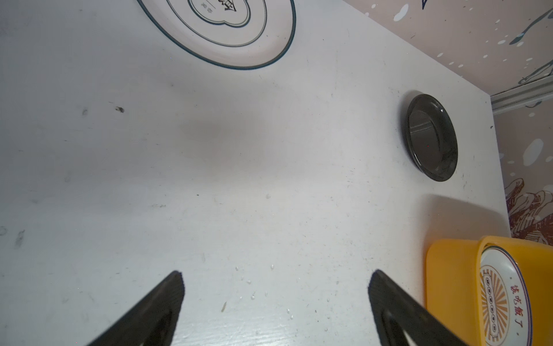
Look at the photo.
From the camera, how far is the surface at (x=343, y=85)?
11.6 in
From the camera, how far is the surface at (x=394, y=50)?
14.5 in
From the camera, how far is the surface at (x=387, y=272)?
10.9 in
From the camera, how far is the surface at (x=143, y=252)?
6.4 in
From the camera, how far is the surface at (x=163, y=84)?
7.5 in
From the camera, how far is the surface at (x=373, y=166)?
11.7 in
